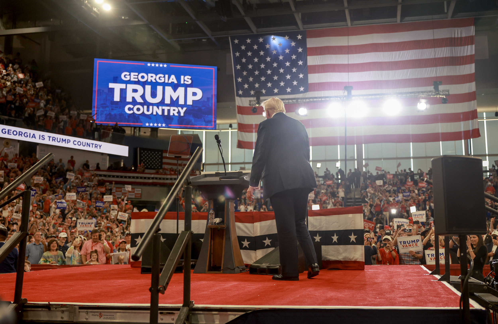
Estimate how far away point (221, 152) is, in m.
3.529
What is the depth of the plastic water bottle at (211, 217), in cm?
395.5
